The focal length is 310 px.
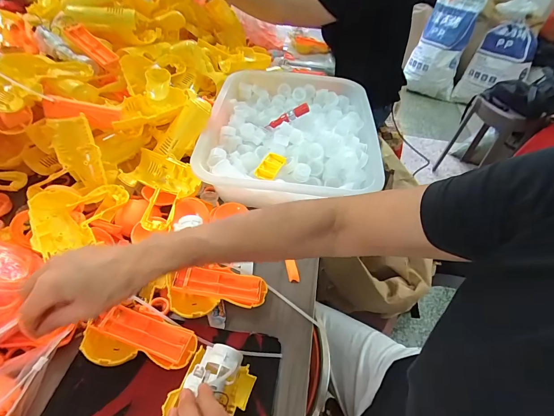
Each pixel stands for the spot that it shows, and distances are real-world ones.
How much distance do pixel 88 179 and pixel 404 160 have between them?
1616 millimetres

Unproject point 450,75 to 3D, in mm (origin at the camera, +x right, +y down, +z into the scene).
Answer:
(1170, -895, 2086)

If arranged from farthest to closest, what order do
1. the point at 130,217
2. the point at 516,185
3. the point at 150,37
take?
the point at 150,37
the point at 130,217
the point at 516,185

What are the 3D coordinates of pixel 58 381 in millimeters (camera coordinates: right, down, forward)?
(-241, 191, 342)

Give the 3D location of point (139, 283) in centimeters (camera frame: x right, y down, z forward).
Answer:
(-12.7, 7.0, 28.9)

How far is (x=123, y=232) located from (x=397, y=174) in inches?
24.97

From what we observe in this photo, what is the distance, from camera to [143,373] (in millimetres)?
339

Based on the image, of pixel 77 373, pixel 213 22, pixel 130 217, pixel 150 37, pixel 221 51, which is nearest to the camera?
pixel 77 373

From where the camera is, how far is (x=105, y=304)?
0.937ft

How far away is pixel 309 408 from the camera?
48.1 centimetres

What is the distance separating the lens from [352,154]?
0.511 m

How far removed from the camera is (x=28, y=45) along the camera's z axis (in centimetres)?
55.3

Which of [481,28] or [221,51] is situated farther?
[481,28]

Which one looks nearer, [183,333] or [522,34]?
[183,333]

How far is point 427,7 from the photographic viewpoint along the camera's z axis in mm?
2084

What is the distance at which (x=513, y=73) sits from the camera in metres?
1.931

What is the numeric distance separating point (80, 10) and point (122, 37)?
78 millimetres

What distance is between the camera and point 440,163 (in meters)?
1.703

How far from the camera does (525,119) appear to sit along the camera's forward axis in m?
1.339

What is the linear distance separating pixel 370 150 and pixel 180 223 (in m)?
0.334

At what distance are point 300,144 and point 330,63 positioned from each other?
1.689 feet

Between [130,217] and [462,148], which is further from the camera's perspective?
[462,148]

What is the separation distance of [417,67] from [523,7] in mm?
716
